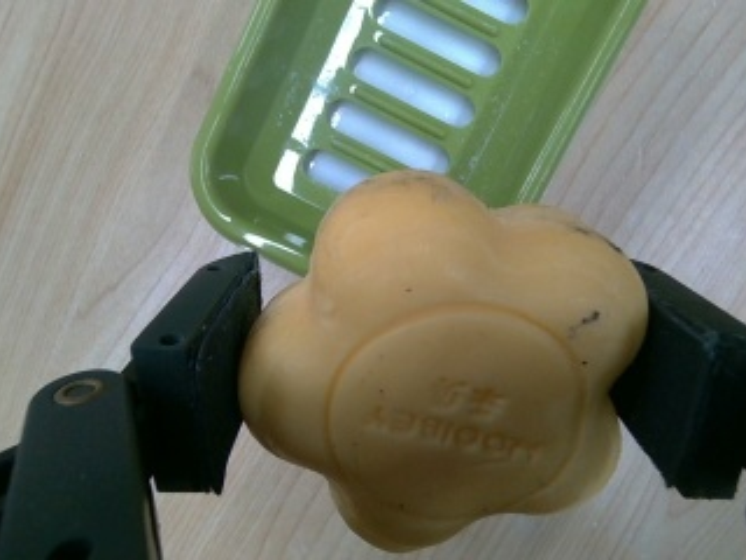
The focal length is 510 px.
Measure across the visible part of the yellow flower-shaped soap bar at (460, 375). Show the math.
Real size ≈ 5.6 cm
Edge pixels: (259, 318), (615, 420)
Size in the image = sqrt((615 - 259)^2 + (420 - 318)^2) = 370 px
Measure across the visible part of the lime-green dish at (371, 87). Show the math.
Real size ≈ 10.1 cm
Edge pixels: (199, 136), (569, 136)
Size in the image = 569 - 199 = 370 px
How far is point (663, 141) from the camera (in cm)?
16.8
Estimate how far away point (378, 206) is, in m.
0.064
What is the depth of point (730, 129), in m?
0.167
